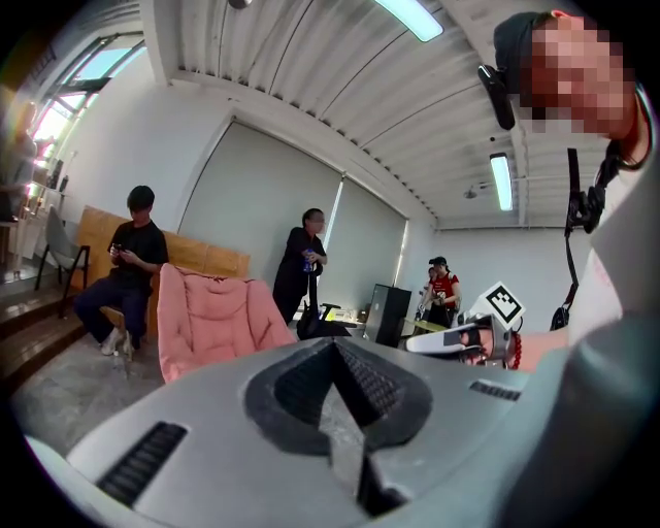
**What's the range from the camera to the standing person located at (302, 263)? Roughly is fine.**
The standing person located at (302, 263) sits about 144 cm away.

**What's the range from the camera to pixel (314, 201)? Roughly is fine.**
Pixel (314, 201) sits about 195 cm away.

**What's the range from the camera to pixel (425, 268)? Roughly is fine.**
Pixel (425, 268) sits about 296 cm away.

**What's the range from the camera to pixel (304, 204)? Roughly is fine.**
Pixel (304, 204) sits about 189 cm away.

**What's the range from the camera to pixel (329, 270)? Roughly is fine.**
Pixel (329, 270) sits about 211 cm away.

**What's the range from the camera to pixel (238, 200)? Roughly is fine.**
Pixel (238, 200) sits about 152 cm away.

